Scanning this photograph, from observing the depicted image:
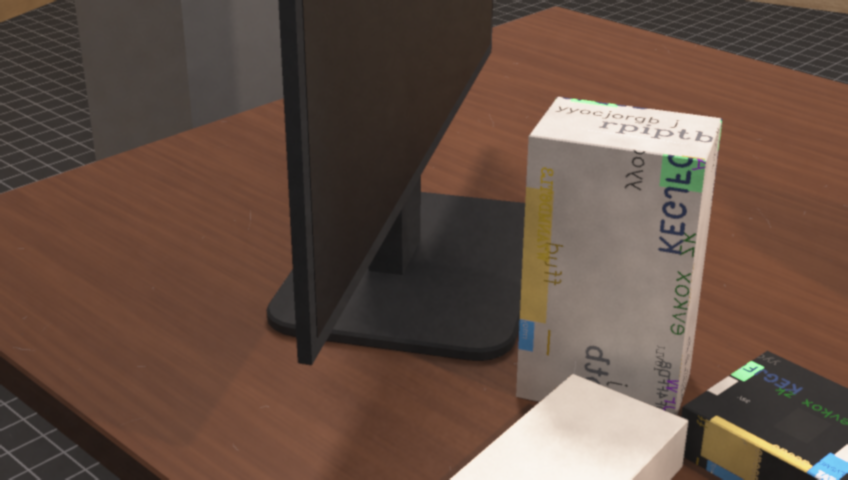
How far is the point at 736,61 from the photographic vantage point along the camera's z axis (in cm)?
128.6

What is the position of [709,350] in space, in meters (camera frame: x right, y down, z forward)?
(0.186, 0.072, 0.792)

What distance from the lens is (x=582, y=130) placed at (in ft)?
2.194

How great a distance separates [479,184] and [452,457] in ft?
1.199

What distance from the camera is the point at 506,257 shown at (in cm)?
88.2

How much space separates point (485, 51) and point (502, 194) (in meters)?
0.127

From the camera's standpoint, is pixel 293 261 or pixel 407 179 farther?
pixel 407 179

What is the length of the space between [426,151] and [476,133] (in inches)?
10.79

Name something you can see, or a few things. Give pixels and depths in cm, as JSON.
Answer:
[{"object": "monitor", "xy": [364, 169], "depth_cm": 68.6}]

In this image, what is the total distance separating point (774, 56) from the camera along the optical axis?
135.10 inches

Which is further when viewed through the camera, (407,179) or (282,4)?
(407,179)

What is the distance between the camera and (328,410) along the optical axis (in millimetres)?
732

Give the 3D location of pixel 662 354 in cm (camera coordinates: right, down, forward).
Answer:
(13.7, 6.6, 69.5)

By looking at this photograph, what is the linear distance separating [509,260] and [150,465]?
0.310m

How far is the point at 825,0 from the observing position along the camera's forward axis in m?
3.802

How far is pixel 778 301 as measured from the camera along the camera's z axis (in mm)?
848

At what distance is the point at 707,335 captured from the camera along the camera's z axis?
0.808 meters

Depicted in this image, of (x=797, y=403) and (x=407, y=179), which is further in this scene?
(x=407, y=179)
